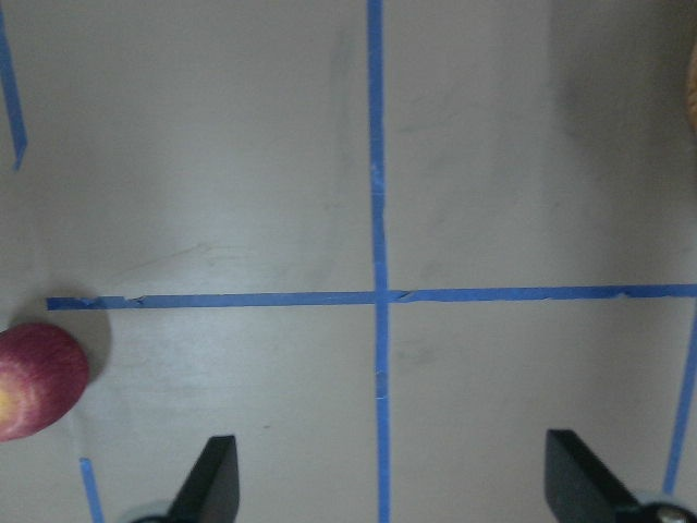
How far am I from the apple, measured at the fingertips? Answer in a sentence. I estimate 28.2 cm.
